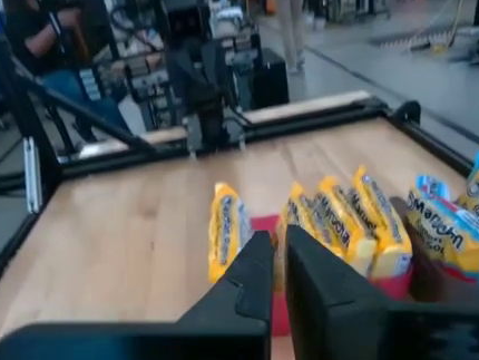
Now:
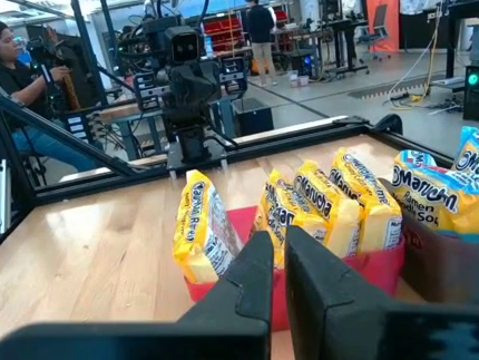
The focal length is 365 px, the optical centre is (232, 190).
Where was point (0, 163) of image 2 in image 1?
[28, 141]
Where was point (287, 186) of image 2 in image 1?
[308, 203]
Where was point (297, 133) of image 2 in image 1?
[315, 113]
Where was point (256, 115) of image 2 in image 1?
[270, 70]
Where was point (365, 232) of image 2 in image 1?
[378, 263]
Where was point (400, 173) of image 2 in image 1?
[414, 201]
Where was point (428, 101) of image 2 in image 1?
[450, 53]
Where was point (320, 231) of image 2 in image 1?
hidden
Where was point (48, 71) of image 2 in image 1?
[56, 19]
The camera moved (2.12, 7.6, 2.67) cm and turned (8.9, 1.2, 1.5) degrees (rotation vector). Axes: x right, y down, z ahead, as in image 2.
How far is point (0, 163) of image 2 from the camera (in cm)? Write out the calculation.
Match in image 1: (28, 141)
Lens distortion: small
With the camera's turn undone = (28, 141) rotated by (-8.9, -1.2, -1.5) degrees = (19, 203)
Parallax in y = 203 - 163 = 40 px
Pixels from centre = 203 - 190 = 13 px
Depth = (focal length · move down - pixels from centre · move ahead) / parallax = (365 · 7.6 - 13 · 2.67) / 40 = (2774 - 34.71) / 40 = 2739.29 / 40 = 68.5 cm
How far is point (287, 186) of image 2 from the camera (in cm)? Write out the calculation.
Match in image 1: (308, 203)
Lens distortion: small
With the camera's turn undone = (308, 203) rotated by (-8.9, -1.2, -1.5) degrees = (302, 258)
Parallax in y = 258 - 186 = 72 px
Pixels from centre = 258 - 190 = 68 px
Depth = (focal length · move down - pixels from centre · move ahead) / parallax = (365 · 7.6 - 68 · 2.67) / 72 = (2774 - 181.56) / 72 = 2592.44 / 72 = 36.0 cm
